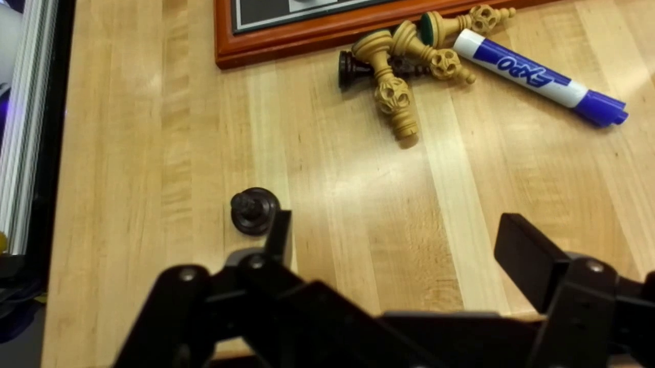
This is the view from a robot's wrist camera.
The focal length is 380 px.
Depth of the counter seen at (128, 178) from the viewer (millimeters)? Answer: 312
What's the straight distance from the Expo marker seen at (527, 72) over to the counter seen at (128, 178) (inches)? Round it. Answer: 12
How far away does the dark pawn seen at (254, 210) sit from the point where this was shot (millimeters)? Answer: 262
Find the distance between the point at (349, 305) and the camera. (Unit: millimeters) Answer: 88
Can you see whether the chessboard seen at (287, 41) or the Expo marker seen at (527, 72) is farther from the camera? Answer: chessboard
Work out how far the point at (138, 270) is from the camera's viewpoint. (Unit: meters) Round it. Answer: 0.29
